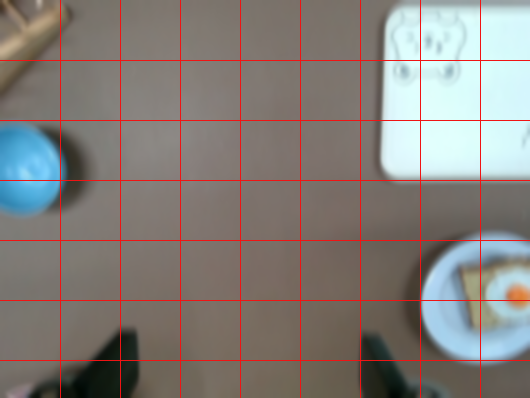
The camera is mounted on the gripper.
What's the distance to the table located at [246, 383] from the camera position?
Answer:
around 0.665 m
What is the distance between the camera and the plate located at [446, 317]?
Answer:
around 0.621 m
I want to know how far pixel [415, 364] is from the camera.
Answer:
around 0.652 m
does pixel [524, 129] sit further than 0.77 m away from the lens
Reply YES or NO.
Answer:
NO
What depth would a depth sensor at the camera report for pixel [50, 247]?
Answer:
around 0.646 m
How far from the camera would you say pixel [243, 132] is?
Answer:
around 0.615 m
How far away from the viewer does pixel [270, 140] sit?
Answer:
around 0.615 m
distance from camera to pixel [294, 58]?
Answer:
around 0.599 m
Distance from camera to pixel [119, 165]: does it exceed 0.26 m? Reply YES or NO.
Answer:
YES
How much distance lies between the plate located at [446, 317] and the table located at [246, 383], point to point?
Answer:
around 0.367 m
